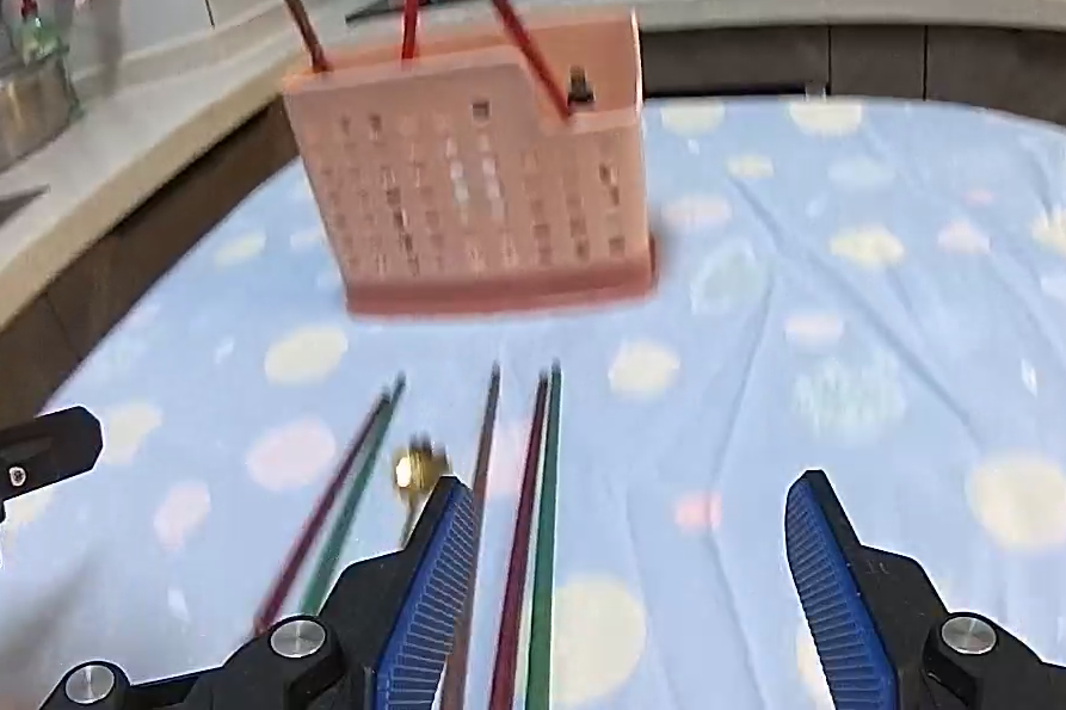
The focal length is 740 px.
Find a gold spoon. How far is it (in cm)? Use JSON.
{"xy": [417, 465], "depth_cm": 30.2}
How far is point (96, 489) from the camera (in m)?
0.311
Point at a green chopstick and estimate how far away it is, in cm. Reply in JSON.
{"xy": [549, 465], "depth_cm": 30.9}
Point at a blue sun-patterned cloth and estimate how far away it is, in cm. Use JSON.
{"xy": [900, 298], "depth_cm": 37.8}
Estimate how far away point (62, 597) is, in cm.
25.4
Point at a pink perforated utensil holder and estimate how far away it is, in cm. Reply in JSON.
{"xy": [456, 191], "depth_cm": 36.9}
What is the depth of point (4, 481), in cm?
13.1
